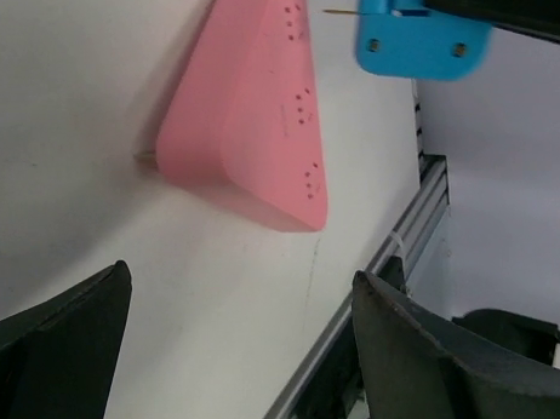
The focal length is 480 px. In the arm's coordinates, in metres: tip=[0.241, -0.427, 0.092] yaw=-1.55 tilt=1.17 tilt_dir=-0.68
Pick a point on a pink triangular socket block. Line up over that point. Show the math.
Pink triangular socket block: at (240, 143)
Spot straight below the gripper: (89, 254)
Gap right in the picture ≈ 0.039 m
Gap up in the picture ≈ 0.045 m
Picture right, in the arm's axes = (cos(yaw), sin(yaw)) = (cos(-1.55), sin(-1.55)) = (0.021, -1.000)
Picture up, in the arm's axes = (-sin(yaw), cos(yaw)) = (1.000, 0.021)
Move = gap right × picture right + gap up × picture up = 0.039 × (0.021, -1.000) + 0.045 × (1.000, 0.021) = (0.046, -0.038) m
Target = tip + move = (0.241, -0.427) + (0.046, -0.038) = (0.287, -0.465) m
Length of the move = √(0.046² + (-0.038)²) = 0.060 m
Lined up before the move (within 0.02 m)? 0.060 ≥ 0.02, so no
